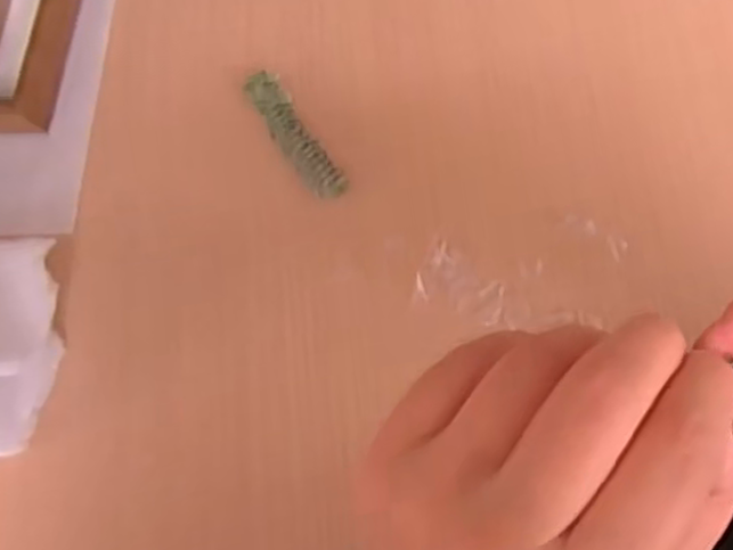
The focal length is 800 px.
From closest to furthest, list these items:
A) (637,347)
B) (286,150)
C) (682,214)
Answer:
(637,347) → (682,214) → (286,150)

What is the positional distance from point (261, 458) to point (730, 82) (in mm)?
290

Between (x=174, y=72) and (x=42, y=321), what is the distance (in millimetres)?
139

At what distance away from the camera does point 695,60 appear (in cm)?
39.0

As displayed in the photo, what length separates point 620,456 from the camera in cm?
18.0

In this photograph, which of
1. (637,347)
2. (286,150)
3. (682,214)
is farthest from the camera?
(286,150)

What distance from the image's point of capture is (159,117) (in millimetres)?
443

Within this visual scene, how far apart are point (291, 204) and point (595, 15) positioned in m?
0.189

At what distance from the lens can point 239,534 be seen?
0.390 meters

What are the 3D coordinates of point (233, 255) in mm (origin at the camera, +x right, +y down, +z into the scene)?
(-61, -12, 419)

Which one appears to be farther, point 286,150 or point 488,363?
point 286,150

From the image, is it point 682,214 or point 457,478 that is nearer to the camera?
point 457,478

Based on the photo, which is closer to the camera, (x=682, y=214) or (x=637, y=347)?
(x=637, y=347)

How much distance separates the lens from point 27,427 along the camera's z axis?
0.413m

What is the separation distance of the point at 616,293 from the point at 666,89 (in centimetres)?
11.4

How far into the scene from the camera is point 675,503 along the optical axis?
0.175m

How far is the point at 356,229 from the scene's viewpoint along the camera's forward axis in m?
0.405

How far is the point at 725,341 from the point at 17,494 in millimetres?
323

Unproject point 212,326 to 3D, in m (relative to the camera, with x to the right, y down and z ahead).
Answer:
(-0.068, 0.021, 0.416)

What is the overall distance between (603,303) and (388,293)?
0.102 m

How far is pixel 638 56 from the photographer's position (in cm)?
39.8

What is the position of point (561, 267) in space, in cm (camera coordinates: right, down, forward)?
(9.3, -0.4, 37.8)

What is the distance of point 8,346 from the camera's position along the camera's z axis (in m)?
0.397
